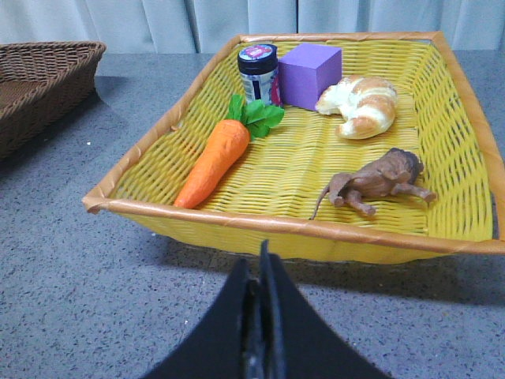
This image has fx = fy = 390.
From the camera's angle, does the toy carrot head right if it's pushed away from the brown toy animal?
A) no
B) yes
A) no
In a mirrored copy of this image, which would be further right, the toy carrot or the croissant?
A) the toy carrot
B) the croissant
A) the toy carrot
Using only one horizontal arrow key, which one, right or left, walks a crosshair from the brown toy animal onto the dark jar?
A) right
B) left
B) left
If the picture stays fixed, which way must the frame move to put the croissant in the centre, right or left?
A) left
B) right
B) right
